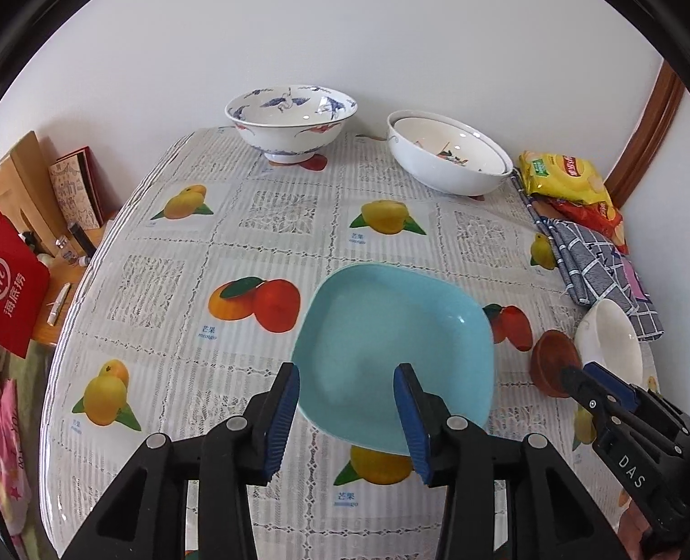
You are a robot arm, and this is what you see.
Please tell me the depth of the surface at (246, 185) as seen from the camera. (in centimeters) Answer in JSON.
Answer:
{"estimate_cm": 32.4}
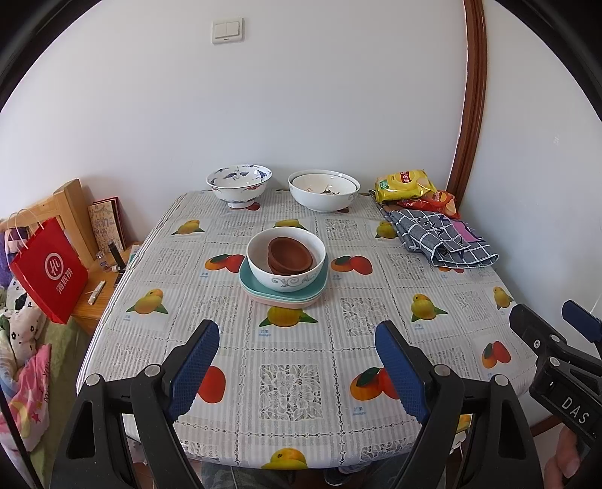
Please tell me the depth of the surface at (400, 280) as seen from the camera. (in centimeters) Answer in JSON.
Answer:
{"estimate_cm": 41.5}
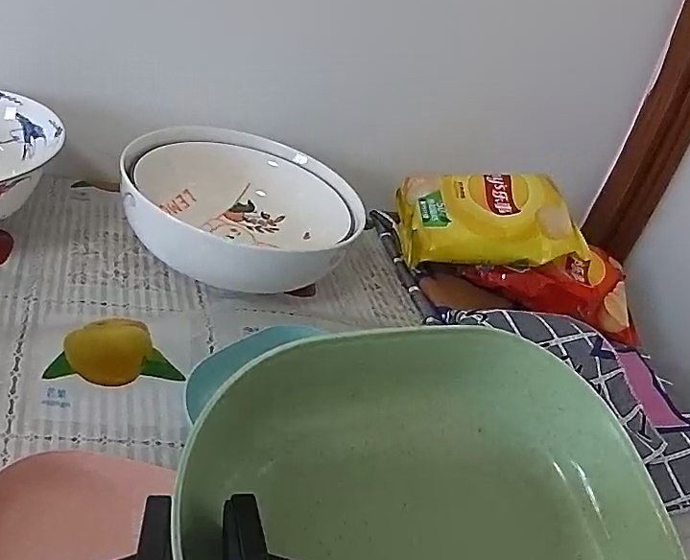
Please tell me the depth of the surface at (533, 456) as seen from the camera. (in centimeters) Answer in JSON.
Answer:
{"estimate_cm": 17.1}
